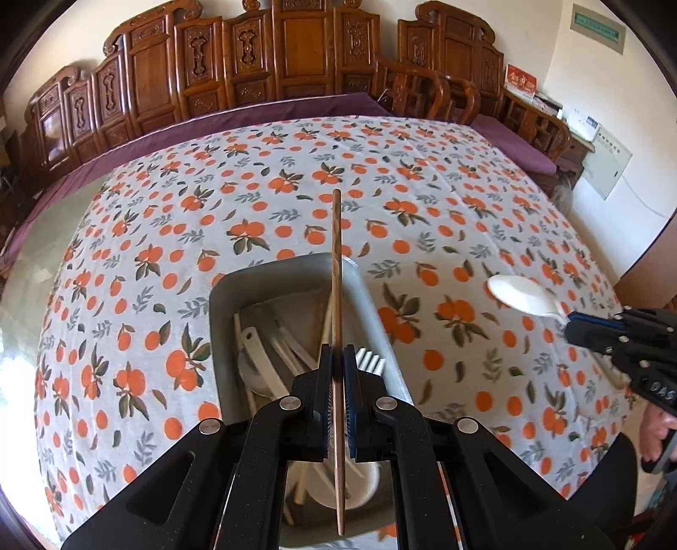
Question: camera to the point at (134,149) distance pls
[A] 12.8 inches [B] 27.9 inches
Answer: [B] 27.9 inches

Question: From the camera, how far is the point at (231,83)?
[A] 56.1 inches [B] 31.4 inches
Answer: [B] 31.4 inches

Question: How far into the scene is the slim brown wooden chopstick near (337,271), counting from the camera?
[A] 20.5 inches [B] 10.9 inches [C] 38.5 inches [D] 5.8 inches
Answer: [D] 5.8 inches

Question: Verify: the grey rectangular metal utensil box near (220,305) has smaller depth from the camera than the purple cushion near (262,114).
[A] Yes [B] No
Answer: [A] Yes

Question: What depth would a depth sensor at the camera report for the point at (306,453)?
[A] 2.6 inches [B] 4.6 inches
Answer: [A] 2.6 inches

Question: Let me know the depth of the point at (243,497).
[A] 1.6 inches [B] 2.5 inches [C] 3.9 inches [D] 1.1 inches
Answer: [A] 1.6 inches

Question: farther from camera: the point at (127,256) or the point at (349,365)?
[A] the point at (127,256) [B] the point at (349,365)
Answer: [A] the point at (127,256)

